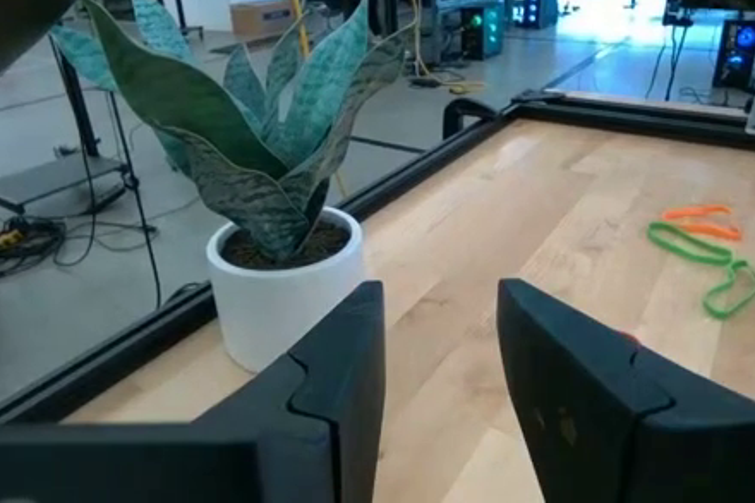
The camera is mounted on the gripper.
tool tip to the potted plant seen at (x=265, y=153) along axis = 18 centimeters
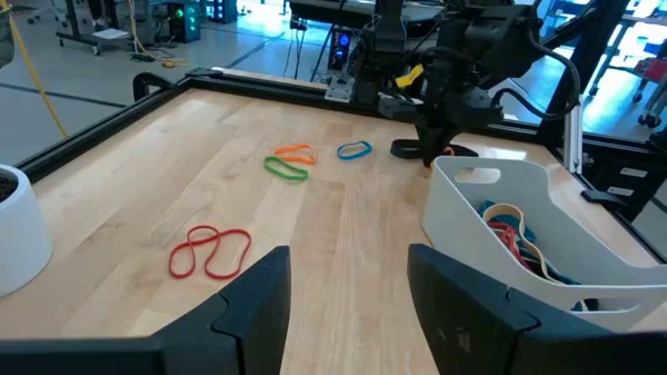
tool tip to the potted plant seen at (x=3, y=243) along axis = 14 centimeters
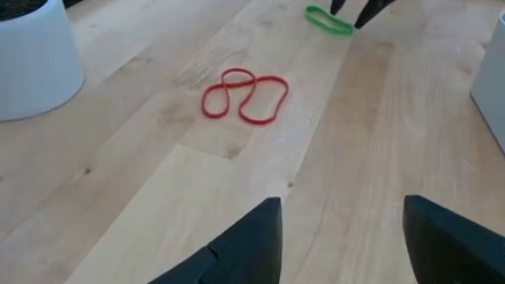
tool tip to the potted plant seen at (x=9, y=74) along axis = 15 centimeters
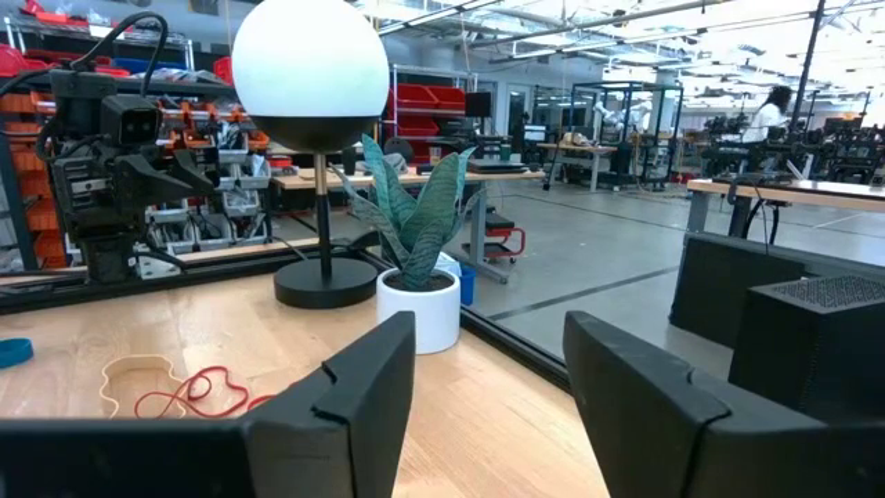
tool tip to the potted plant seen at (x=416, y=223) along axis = 35 centimeters
